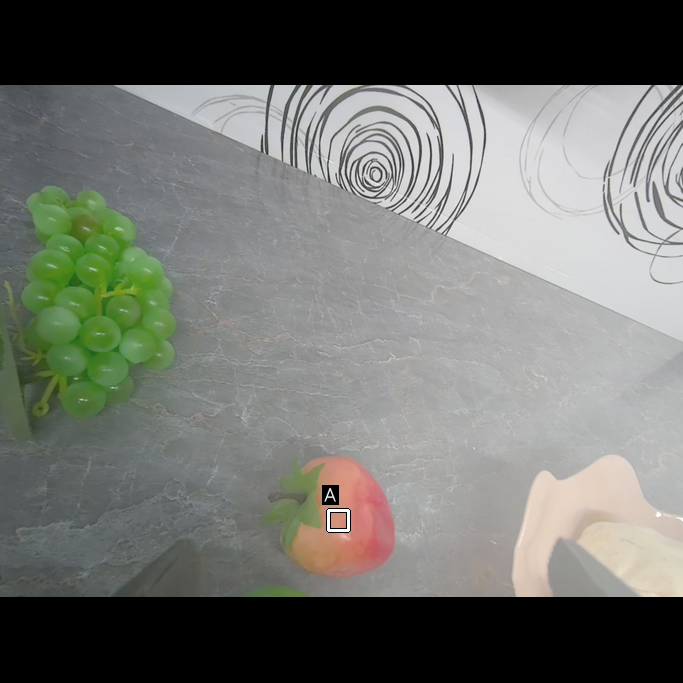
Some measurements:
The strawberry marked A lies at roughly 19 cm from the camera.
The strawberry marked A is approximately 6 cm in width.
